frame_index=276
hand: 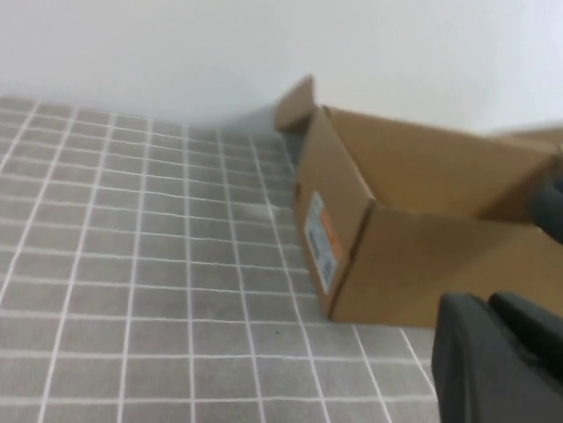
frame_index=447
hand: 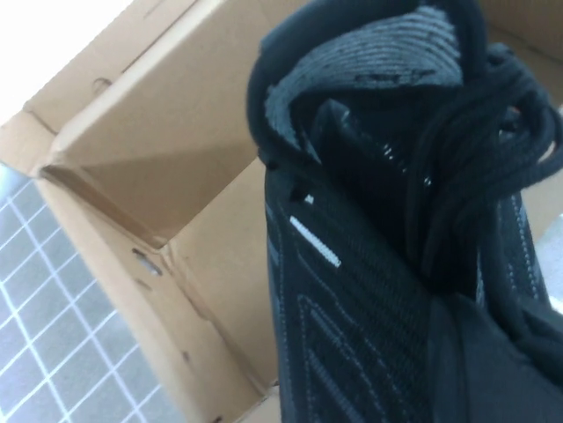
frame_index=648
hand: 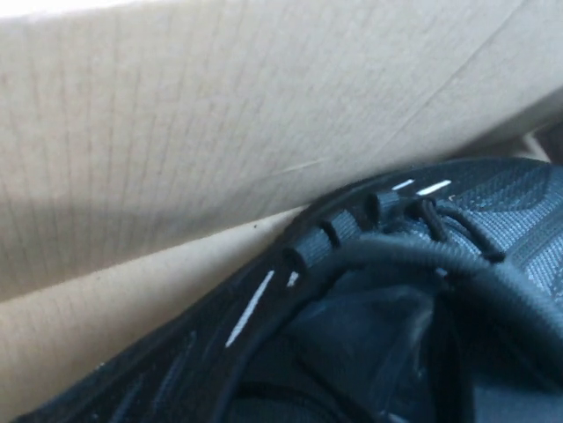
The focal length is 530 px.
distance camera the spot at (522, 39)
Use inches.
Around 6.0 inches.

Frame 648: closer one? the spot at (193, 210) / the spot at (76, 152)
Going with the spot at (76, 152).

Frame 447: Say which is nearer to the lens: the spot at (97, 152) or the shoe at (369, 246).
That's the shoe at (369, 246).

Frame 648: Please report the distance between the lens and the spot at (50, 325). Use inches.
6.9 inches or so.

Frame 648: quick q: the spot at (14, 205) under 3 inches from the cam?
No.

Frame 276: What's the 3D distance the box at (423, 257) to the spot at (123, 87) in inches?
Close to 19.2 inches.

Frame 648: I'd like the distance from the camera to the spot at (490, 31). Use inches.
Roughly 5.4 inches.

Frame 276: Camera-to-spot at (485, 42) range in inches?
The depth is 29.9 inches.

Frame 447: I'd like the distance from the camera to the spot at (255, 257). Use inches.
Estimated at 15.8 inches.

